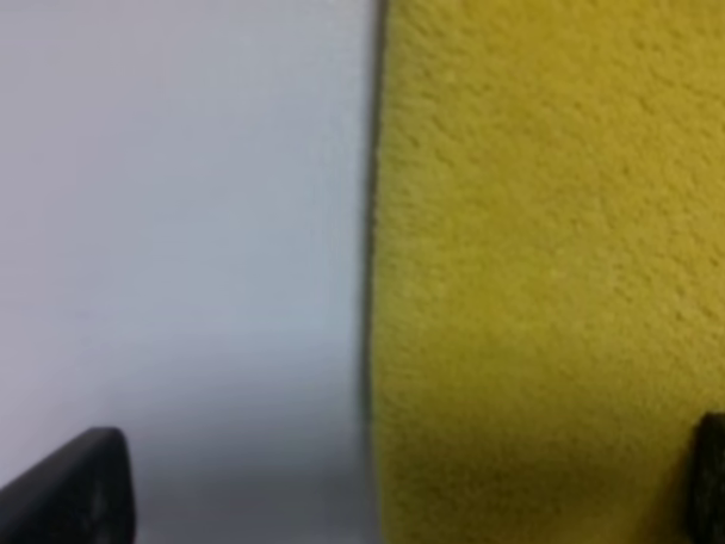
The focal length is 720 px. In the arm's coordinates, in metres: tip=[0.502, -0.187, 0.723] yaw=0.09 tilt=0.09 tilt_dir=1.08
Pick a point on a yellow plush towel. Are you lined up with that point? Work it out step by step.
Yellow plush towel: at (568, 265)
Spot straight below the gripper: (403, 455)
Offset right in the picture ≈ 0.026 m
Offset up in the picture ≈ 0.034 m
Picture right, in the arm's axes = (cos(yaw), sin(yaw)) = (cos(0.09), sin(0.09)) = (0.996, 0.090)
Picture up, in the arm's axes = (-sin(yaw), cos(yaw)) = (-0.090, 0.996)
Move = offset right × picture right + offset up × picture up = 0.026 × (0.996, 0.090) + 0.034 × (-0.090, 0.996) = (0.023, 0.036) m
New position = tip + move = (0.502, -0.187) + (0.023, 0.036) = (0.525, -0.151) m
Distance to move = √(0.023² + 0.036²) = 0.043 m
Lined up (within 0.02 m)? 0.043 ≥ 0.02, so no
